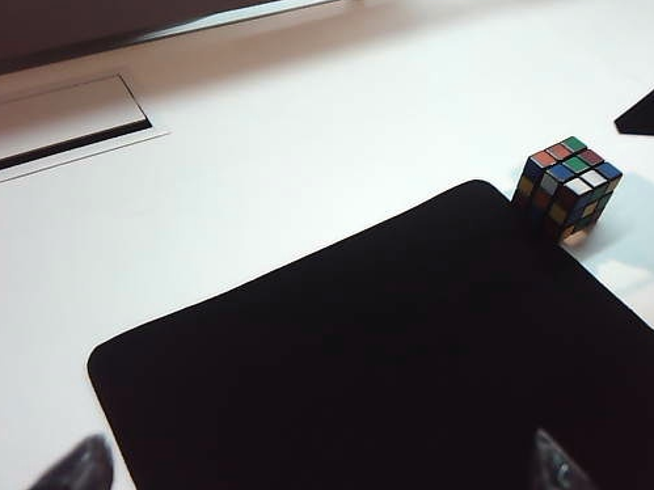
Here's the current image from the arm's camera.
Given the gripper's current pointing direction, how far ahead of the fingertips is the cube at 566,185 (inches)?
14.7
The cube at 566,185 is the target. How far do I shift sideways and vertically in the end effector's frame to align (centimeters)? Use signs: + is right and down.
(16.1, 13.0)
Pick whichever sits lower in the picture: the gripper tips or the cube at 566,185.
the gripper tips
